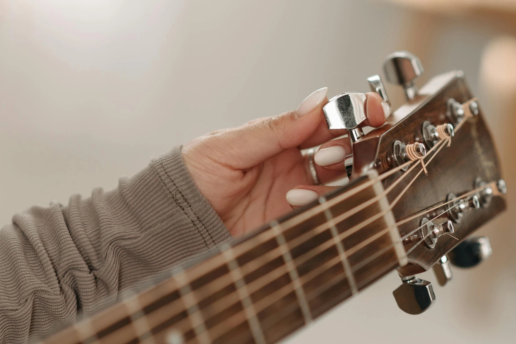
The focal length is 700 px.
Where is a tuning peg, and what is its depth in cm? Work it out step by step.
Pixel: (346, 113)
Opposite edges: (340, 95), (356, 140)
Size in the image = √((356 - 340)² + (140 - 95)²) = 48 px
Actual size ≈ 2.1 cm
Depth = focal length × actual size / size in the image = 700 × 2.1 / 48 = 30.6 cm
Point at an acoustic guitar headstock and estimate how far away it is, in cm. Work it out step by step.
Pixel: (429, 172)
Opposite edges: (402, 52), (450, 278)
Size in the image = √((450 - 402)² + (278 - 52)²) = 231 px
Actual size ≈ 10.5 cm
Depth = focal length × actual size / size in the image = 700 × 10.5 / 231 = 31.8 cm
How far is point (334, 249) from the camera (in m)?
0.280
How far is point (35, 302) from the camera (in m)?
0.327
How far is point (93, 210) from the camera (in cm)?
34.7
